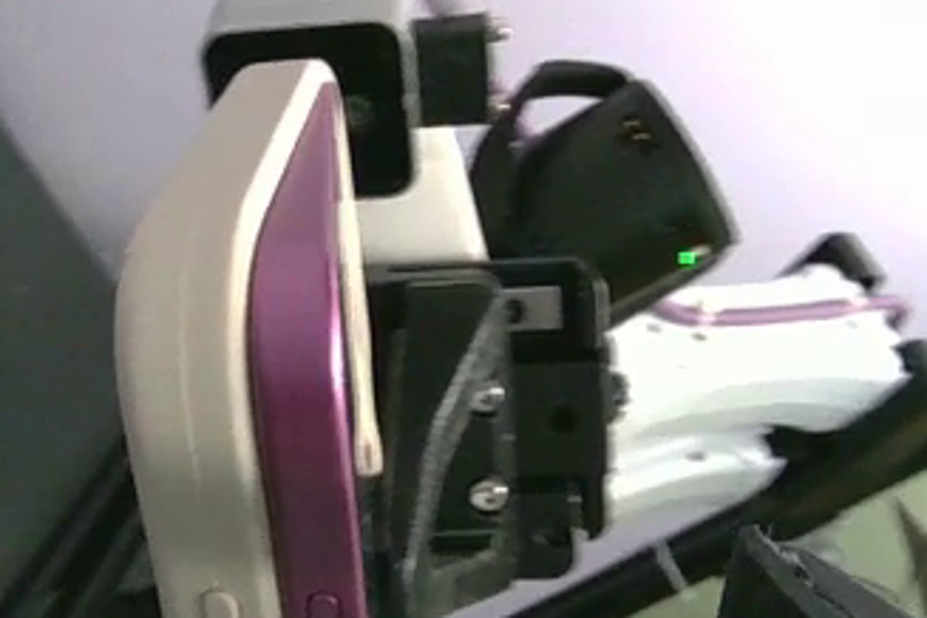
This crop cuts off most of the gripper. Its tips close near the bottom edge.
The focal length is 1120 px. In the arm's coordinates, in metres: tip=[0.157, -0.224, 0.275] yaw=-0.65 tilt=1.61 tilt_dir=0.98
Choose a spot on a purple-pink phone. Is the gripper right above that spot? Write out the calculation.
Purple-pink phone: at (301, 375)
Spot straight below the gripper: (315, 608)
Offset right in the image: about -0.018 m
Offset up in the image: about 0.005 m
Image right, in the arm's axes = (cos(yaw), sin(yaw)) = (cos(-0.65), sin(-0.65)) = (0.796, -0.605)
Image up, in the arm's axes = (-sin(yaw), cos(yaw)) = (0.605, 0.796)
Move = offset right * image right + offset up * image up = -0.018 * (0.796, -0.605) + 0.005 * (0.605, 0.796) = (-0.011, 0.015) m
Target = tip + move = (0.157, -0.224) + (-0.011, 0.015) = (0.146, -0.209) m
Length of the move = sqrt((-0.011)^2 + 0.015^2) = 0.019 m
Lined up (within 0.02 m)? 0.019 < 0.02, so yes
